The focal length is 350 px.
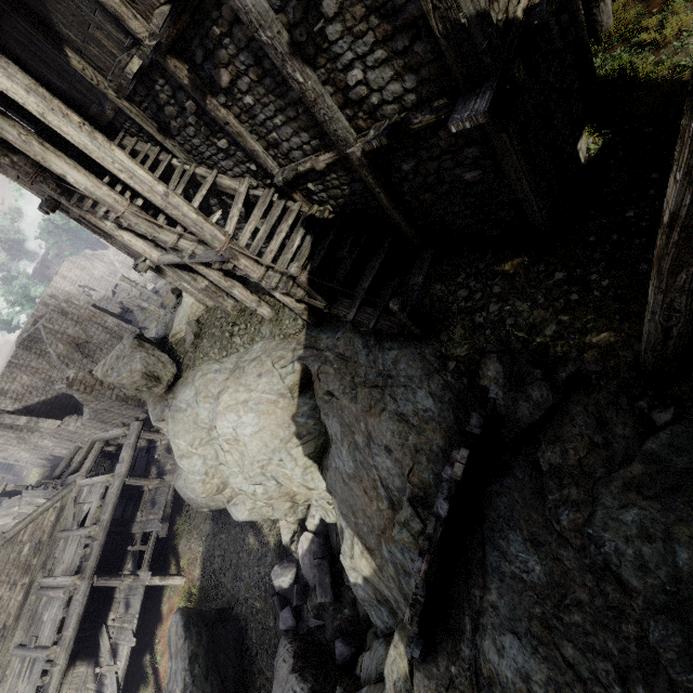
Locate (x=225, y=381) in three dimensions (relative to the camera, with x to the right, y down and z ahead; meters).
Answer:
(-3.98, 1.16, 11.43)

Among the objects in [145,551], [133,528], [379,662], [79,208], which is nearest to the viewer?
[379,662]

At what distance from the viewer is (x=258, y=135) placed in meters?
7.01

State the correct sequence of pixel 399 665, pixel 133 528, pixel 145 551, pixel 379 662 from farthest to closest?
pixel 133 528, pixel 145 551, pixel 379 662, pixel 399 665

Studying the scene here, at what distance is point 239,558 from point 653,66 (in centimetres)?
1984

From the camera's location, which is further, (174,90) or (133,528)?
(133,528)

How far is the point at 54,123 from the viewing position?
5387mm

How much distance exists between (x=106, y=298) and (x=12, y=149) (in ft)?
165

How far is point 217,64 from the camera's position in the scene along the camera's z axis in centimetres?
587

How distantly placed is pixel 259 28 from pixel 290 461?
9106 millimetres

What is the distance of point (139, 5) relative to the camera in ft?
18.0

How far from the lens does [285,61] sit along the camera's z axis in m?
5.05

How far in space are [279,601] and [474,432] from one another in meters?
11.3

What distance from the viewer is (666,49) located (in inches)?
251

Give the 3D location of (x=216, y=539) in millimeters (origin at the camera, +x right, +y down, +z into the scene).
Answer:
(-6302, 9335, 16734)

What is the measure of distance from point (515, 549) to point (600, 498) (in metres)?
1.26

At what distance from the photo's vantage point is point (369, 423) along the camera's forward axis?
7051 mm

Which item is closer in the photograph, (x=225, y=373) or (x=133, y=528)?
(x=225, y=373)

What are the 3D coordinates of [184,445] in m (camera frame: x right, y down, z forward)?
(-5.82, 3.56, 12.45)

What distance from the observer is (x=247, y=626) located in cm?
1352

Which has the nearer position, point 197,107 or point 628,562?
point 628,562

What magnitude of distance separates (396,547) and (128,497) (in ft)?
59.8

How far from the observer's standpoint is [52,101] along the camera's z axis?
528 centimetres
